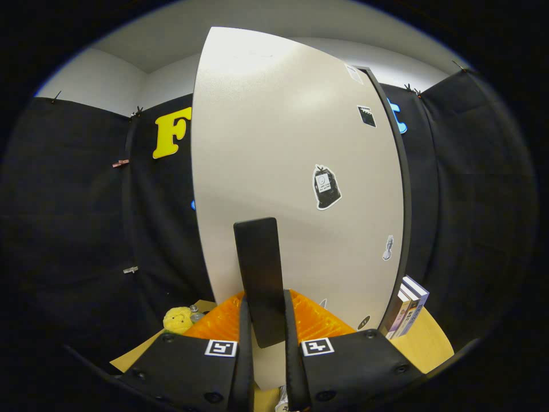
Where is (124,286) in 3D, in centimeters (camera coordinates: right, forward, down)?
(-81.4, 68.0, 49.2)

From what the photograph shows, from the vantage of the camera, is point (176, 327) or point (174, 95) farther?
point (174, 95)

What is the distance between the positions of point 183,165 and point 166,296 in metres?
0.868

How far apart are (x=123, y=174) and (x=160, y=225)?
413 millimetres

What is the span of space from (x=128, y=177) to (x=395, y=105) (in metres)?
1.624

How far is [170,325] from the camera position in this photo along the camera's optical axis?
18.97 inches

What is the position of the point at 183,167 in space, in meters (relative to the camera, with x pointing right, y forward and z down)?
(-0.448, 0.833, -0.220)

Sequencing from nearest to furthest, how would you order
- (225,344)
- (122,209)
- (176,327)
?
(225,344)
(176,327)
(122,209)

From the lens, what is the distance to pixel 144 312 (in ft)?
2.370

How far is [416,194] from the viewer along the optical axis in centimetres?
83.7

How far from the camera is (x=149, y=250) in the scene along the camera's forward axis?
2.720 ft

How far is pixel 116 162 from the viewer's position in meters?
0.751

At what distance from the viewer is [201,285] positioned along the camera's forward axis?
0.844 meters

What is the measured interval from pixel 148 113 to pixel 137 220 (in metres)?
0.756

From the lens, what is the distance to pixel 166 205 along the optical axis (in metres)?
0.837

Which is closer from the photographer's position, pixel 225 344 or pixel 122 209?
pixel 225 344

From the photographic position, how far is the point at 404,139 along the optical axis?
32.05 inches
